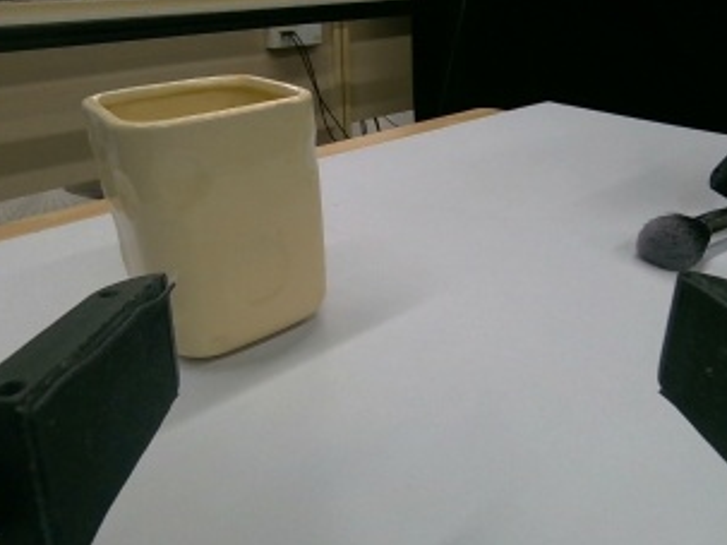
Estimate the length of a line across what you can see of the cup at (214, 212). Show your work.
Physical size ≈ 13.2 cm
Edges: (193, 80), (237, 347)
Apparent size = √((237 − 193)² + (347 − 80)²) = 271 px
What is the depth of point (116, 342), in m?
0.074
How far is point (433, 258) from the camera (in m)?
0.320
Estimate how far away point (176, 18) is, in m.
1.043
